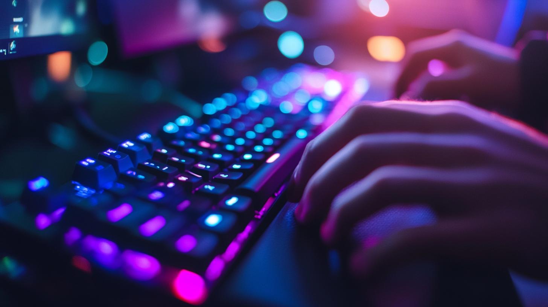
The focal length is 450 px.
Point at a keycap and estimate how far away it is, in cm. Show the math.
Pixel: (273, 172)
Edges: (250, 196), (303, 140)
Size in pixels = sqrt((303 - 250)^2 + (196 - 140)^2) = 77 px
Actual size: about 7.5 cm
Distance = focal length * actual size / size in pixels = 450 * 7.5 / 77 = 43.8 cm
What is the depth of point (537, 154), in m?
0.388
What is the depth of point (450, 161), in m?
0.368
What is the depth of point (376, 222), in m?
0.383
